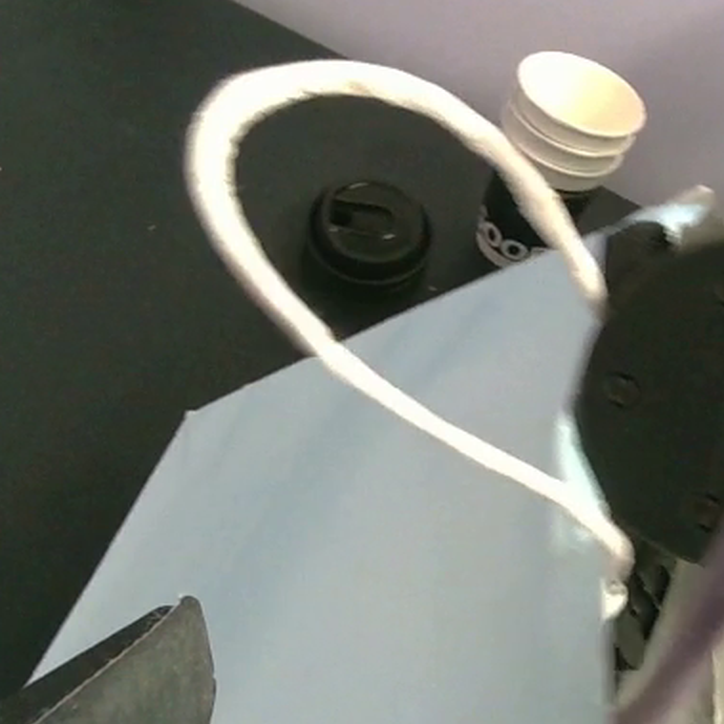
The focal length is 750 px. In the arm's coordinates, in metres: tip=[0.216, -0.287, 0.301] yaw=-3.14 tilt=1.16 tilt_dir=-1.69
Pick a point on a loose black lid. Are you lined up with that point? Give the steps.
Loose black lid: at (367, 232)
Where the gripper would land if lowered straight down: below the picture
Error right in the picture ~ -0.018 m
Error up in the picture ~ 0.369 m
Picture right, in the arm's axes = (cos(yaw), sin(yaw)) = (cos(-3.14), sin(-3.14)) = (-1.000, -0.002)
Picture up, in the arm's axes = (-sin(yaw), cos(yaw)) = (0.002, -1.000)
Move = error right * picture right + error up * picture up = -0.018 * (-1.000, -0.002) + 0.369 * (0.002, -1.000) = (0.019, -0.369) m
Goal = tip + move = (0.216, -0.287) + (0.019, -0.369) = (0.235, -0.656) m
Length of the move = sqrt(0.019**2 + (-0.369)**2) = 0.369 m
Lined up (within 0.02 m)? 0.369 >= 0.02, so no
